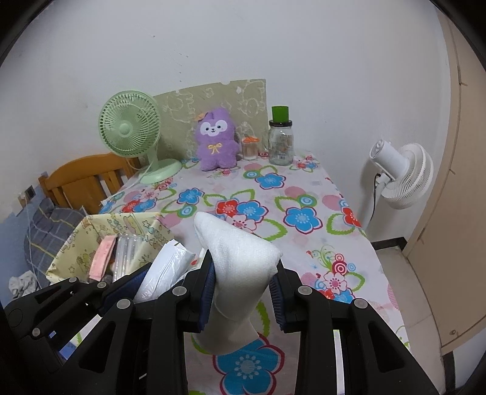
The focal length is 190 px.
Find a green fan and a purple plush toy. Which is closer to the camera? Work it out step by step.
Green fan: pixel (129, 124), depth: about 42.9 cm
Purple plush toy: pixel (218, 148), depth: about 57.9 cm
Comparison: 42.9 < 57.9
Closer: green fan
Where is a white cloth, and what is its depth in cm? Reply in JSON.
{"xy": [245, 259], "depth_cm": 10.0}
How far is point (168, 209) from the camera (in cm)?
45.6
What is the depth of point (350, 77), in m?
0.501
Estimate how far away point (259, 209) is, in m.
0.416
